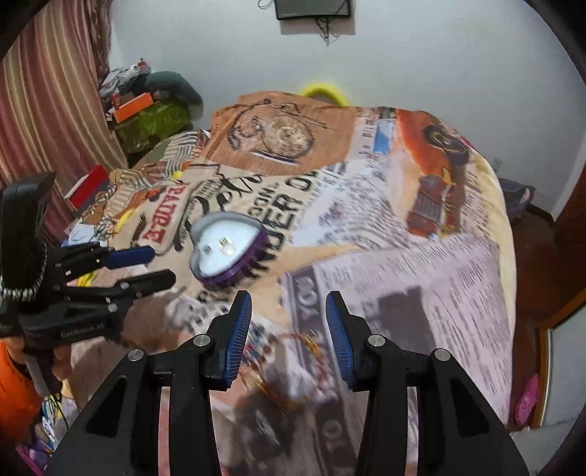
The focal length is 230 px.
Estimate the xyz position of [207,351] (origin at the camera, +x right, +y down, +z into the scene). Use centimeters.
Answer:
(-2.9, 4.0, 7.2)

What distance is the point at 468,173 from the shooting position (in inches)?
15.43

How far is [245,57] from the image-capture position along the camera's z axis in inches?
41.32

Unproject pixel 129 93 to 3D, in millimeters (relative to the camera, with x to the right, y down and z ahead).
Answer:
(-1039, -989, 980)

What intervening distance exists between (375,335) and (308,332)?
11.8cm

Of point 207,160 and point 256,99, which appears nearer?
point 207,160

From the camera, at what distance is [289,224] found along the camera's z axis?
29.9cm

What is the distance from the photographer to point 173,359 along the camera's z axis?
70 millimetres

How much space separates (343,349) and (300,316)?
118 millimetres

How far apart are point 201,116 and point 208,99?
0.586ft

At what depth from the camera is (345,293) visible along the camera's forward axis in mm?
207

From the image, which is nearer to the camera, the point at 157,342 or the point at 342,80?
the point at 157,342

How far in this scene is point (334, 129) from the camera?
0.57m

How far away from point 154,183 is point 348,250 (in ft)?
3.06

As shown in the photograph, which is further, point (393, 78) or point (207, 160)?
point (393, 78)

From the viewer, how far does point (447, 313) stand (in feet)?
0.64

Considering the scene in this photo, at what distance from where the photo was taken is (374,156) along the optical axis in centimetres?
40.4

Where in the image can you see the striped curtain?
[44, 110]
